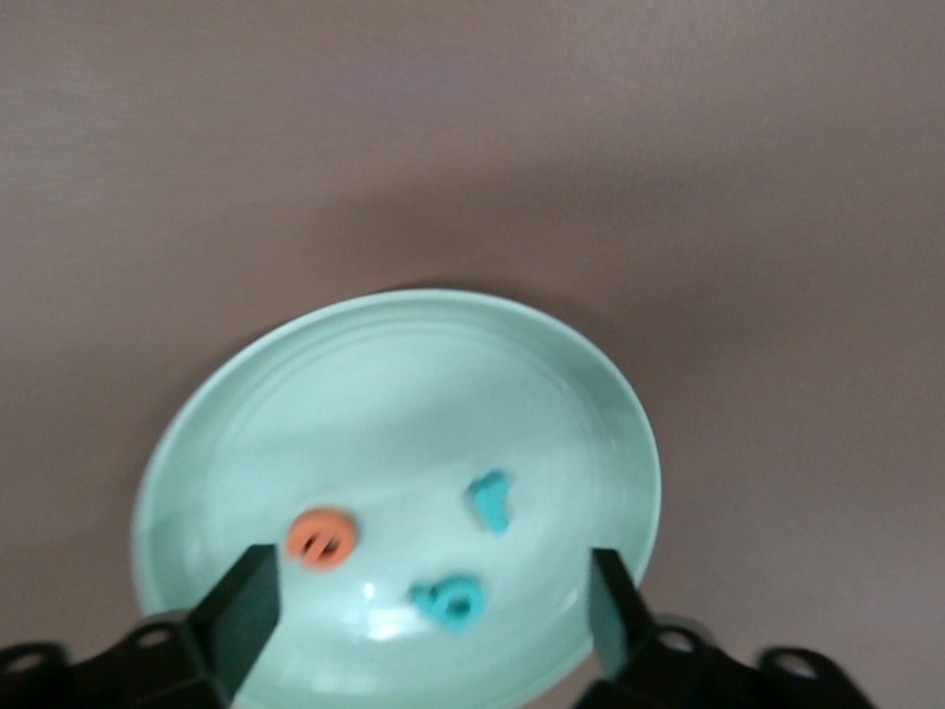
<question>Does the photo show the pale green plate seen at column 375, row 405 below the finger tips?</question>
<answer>no</answer>
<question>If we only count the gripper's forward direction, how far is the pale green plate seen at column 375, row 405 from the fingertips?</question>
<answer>roughly 6 cm</answer>
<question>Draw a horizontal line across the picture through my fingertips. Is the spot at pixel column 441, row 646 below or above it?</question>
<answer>below</answer>
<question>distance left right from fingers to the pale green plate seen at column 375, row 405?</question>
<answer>3 cm to the left</answer>
